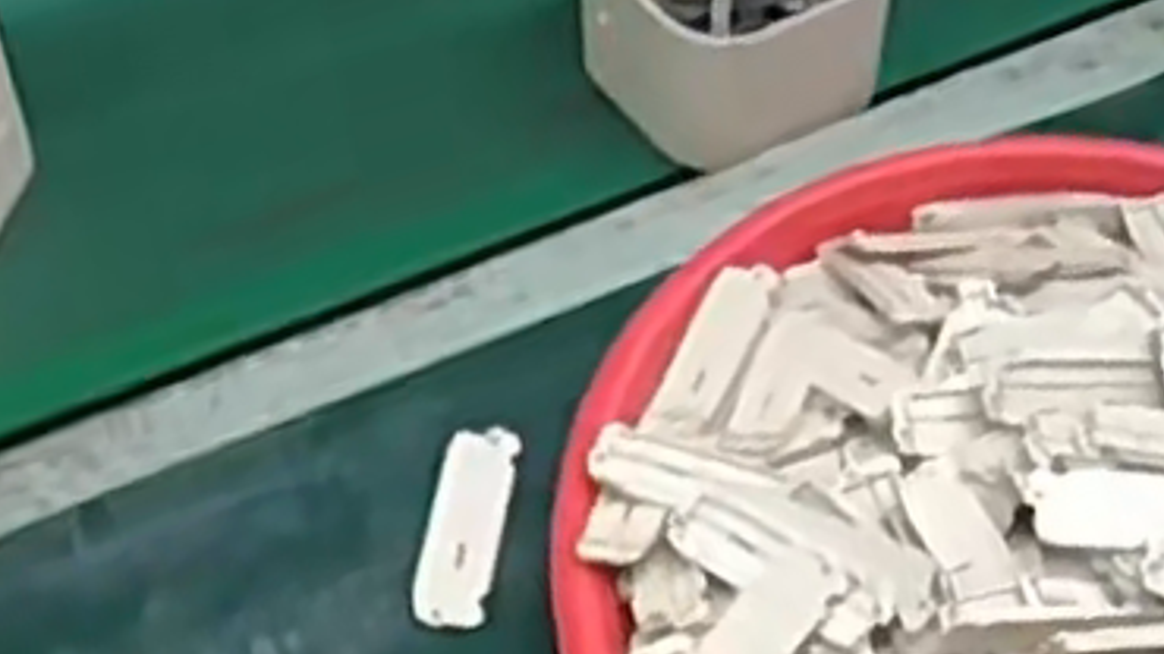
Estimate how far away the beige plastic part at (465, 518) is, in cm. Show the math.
Edges: (488, 429), (442, 631)
True span: about 5.7 cm
Apparent span = sqrt((488 - 442)^2 + (631 - 429)^2) = 207 px
Focal length: about 1890 px
Distance from the camera = focal length * true span / apparent span = 1890 * 5.7 / 207 = 52.0 cm
